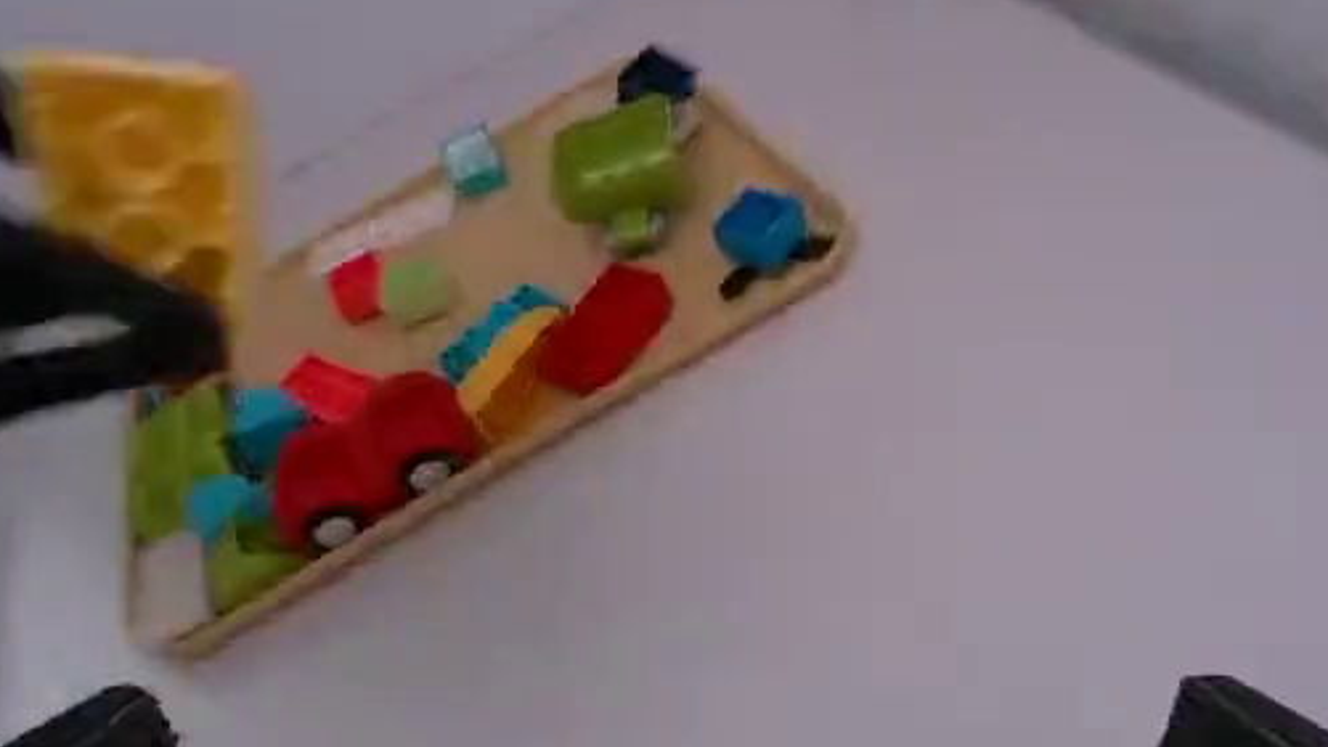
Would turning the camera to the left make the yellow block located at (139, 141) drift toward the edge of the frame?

no

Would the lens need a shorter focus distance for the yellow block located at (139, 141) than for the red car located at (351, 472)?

yes

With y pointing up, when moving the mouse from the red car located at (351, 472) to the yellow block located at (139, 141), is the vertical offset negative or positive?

positive

